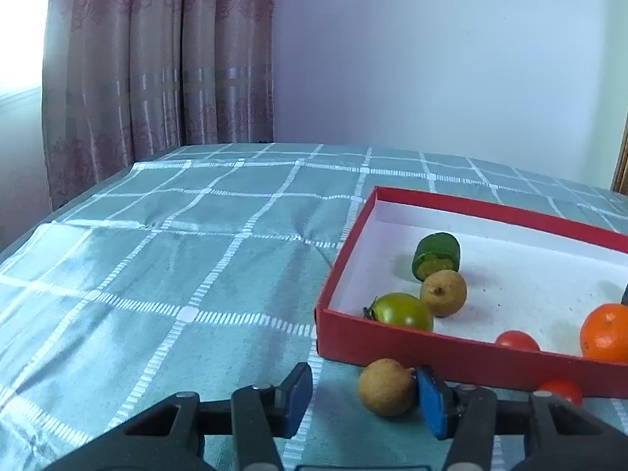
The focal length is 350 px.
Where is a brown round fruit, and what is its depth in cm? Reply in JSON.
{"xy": [386, 387], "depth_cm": 14.0}
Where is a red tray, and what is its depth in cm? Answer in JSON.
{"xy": [513, 363], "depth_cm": 15.8}
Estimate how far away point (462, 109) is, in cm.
97.9
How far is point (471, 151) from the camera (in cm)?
104.0
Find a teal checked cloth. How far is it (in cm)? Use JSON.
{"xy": [163, 272], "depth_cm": 23.5}
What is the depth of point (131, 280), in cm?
22.5
